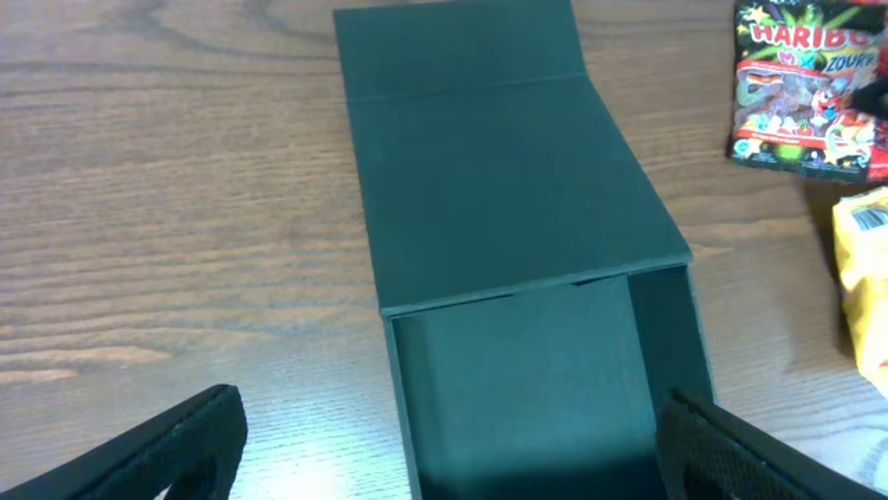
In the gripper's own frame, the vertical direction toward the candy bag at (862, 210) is down.
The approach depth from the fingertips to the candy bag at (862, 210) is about 265 mm.
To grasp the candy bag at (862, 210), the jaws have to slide right.
